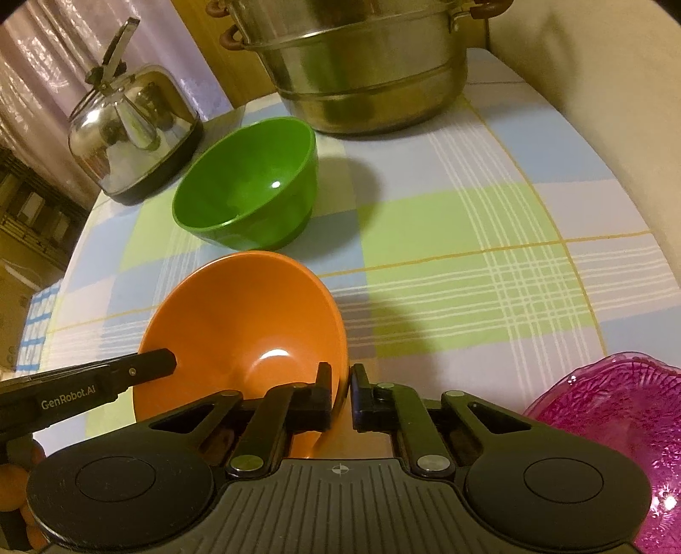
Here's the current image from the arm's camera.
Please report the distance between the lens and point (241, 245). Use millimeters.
about 259 millimeters
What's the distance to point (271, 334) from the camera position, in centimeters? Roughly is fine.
about 20 centimeters
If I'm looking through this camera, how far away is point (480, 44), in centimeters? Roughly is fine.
about 41 centimeters
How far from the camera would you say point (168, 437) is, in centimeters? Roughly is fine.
about 6 centimeters
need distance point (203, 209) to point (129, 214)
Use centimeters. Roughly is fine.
about 27 centimeters
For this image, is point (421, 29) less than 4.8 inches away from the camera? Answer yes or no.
no
